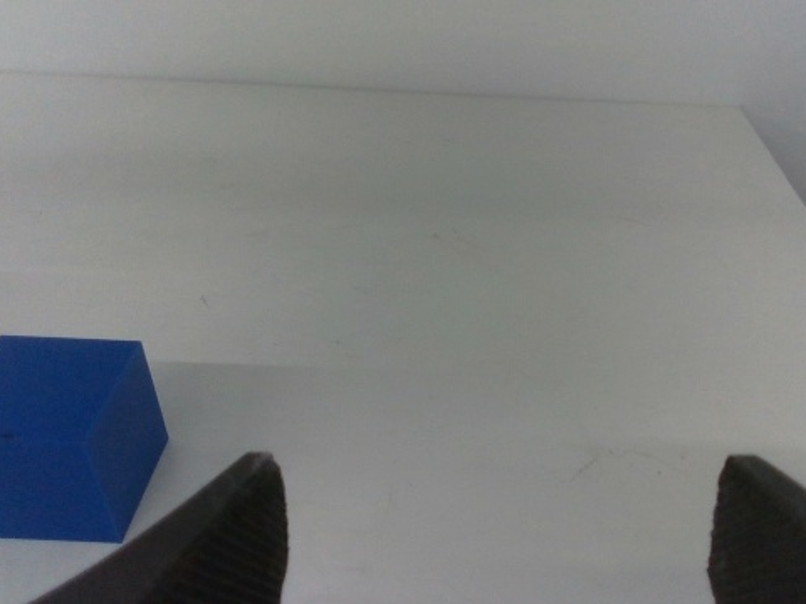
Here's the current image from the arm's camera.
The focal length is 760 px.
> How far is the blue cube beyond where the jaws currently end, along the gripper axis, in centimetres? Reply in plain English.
In the gripper's forward direction, the gap from the tips to the blue cube measures 10.9 centimetres.
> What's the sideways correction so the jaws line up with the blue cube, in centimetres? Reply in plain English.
Measured left/right from the fingertips, the blue cube sits 13.7 centimetres to the left.
